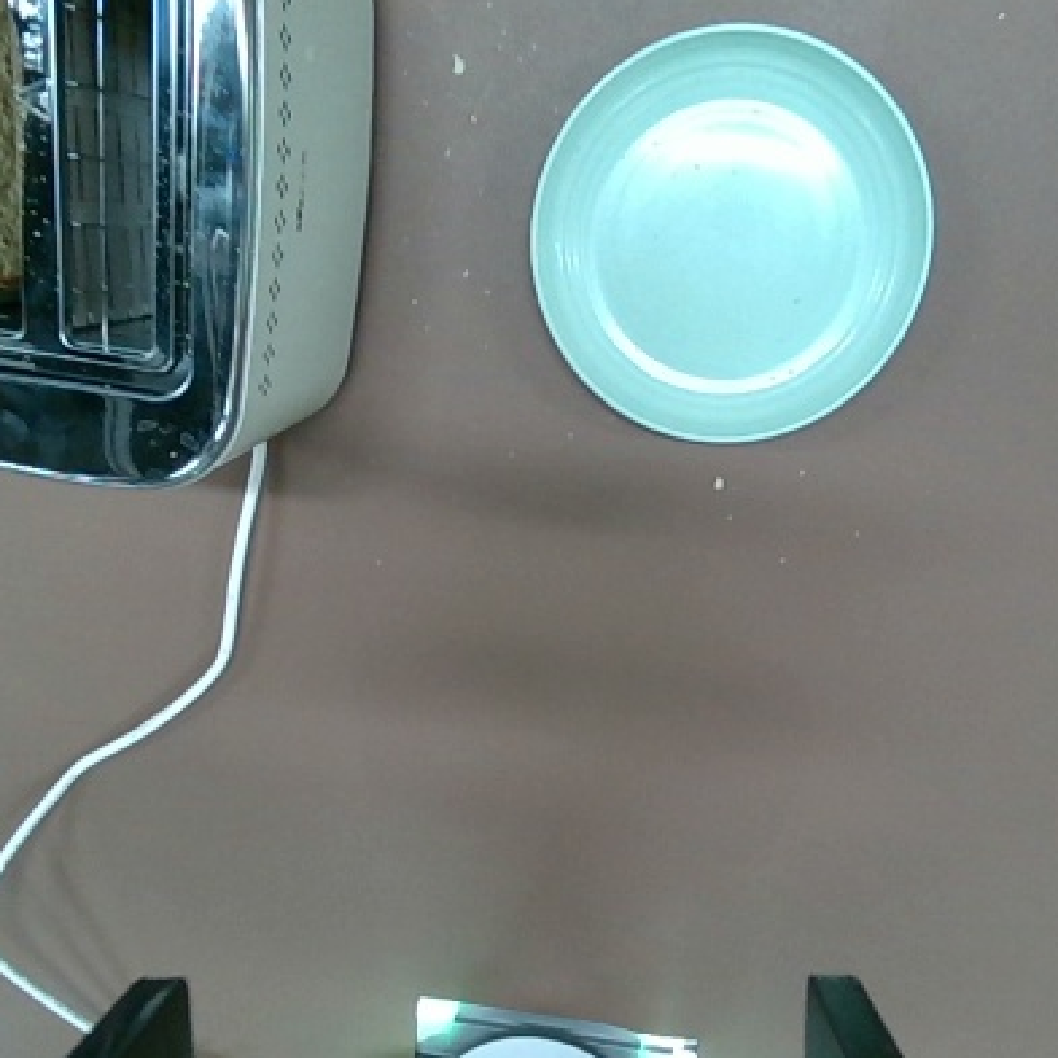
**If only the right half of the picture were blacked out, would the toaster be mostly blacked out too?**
no

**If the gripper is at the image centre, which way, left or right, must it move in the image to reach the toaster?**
left

